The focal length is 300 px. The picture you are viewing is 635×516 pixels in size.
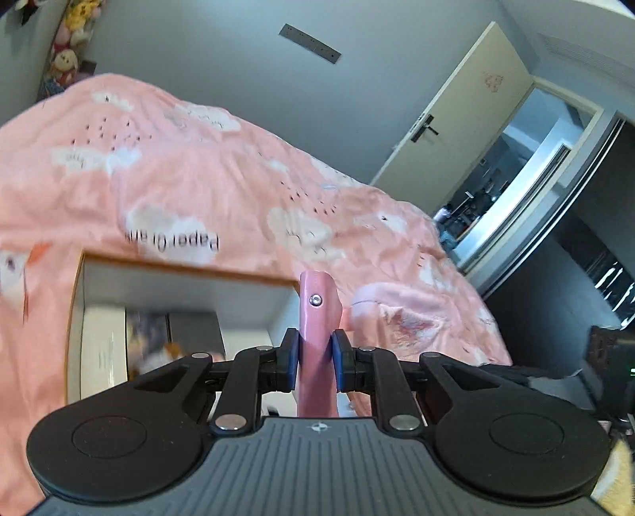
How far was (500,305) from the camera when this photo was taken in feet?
4.999

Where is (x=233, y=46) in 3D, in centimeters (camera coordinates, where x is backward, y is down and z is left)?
(-126.7, -121.9, 46.8)

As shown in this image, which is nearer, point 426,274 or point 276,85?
point 426,274

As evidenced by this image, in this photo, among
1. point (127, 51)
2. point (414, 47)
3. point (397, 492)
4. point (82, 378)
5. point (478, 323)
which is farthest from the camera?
point (414, 47)

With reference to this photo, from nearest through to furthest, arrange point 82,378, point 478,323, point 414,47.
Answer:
1. point 82,378
2. point 478,323
3. point 414,47

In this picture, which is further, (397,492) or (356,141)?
(356,141)

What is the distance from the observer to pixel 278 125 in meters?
1.646

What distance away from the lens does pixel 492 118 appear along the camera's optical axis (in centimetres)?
150.6

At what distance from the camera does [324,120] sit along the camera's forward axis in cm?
166.2

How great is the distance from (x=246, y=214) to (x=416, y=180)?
151.4 cm

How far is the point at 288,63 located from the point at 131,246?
153.1 centimetres

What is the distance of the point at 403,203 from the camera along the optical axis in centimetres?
112.1

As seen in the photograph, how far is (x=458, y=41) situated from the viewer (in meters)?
1.331

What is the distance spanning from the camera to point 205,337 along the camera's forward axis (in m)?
0.334

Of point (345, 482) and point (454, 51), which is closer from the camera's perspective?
point (345, 482)

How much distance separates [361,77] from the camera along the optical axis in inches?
59.02

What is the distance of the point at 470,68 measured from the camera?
127.7cm

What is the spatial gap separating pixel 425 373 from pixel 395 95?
1.929 metres

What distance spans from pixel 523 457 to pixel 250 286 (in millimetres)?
349

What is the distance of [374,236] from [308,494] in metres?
0.811

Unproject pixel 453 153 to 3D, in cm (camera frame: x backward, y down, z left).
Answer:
(-162.8, -69.3, -88.3)

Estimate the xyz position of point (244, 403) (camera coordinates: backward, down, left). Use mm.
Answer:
(-65, 36, 18)

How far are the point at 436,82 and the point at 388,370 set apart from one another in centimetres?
204.4
